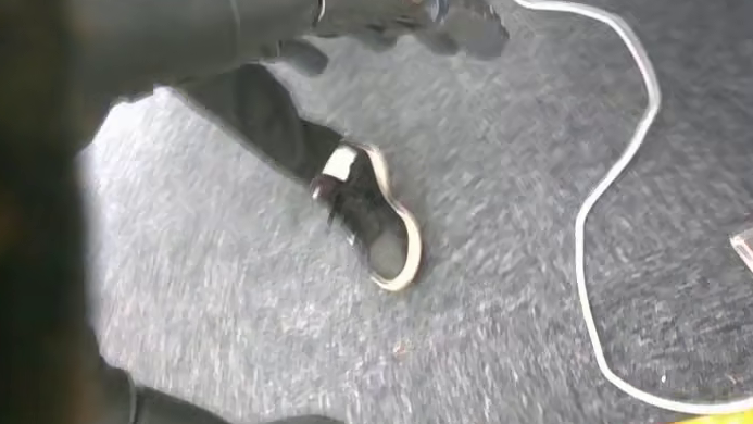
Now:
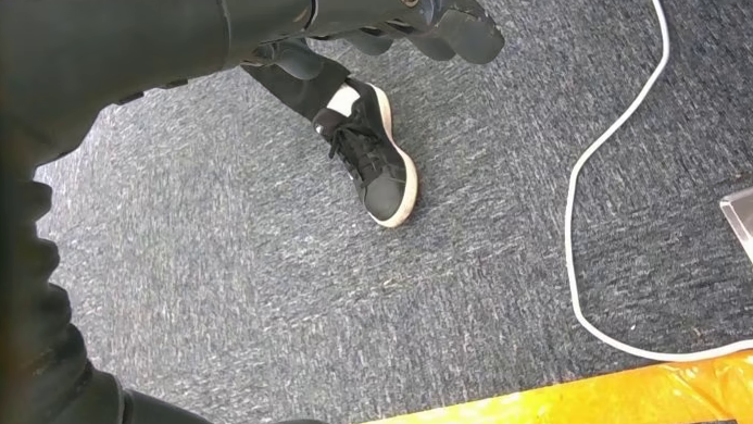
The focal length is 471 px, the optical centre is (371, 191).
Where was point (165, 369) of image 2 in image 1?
out of view
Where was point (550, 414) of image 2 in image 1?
out of view
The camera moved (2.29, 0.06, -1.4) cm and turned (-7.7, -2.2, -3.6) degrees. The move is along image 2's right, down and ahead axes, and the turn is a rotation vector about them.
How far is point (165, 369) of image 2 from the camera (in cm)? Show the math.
Match in image 1: out of view, so can't triangulate
Depth by eye ≈ 78.4 cm
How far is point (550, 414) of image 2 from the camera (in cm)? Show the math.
Match in image 1: out of view, so can't triangulate
Depth by eye ≈ 47.0 cm
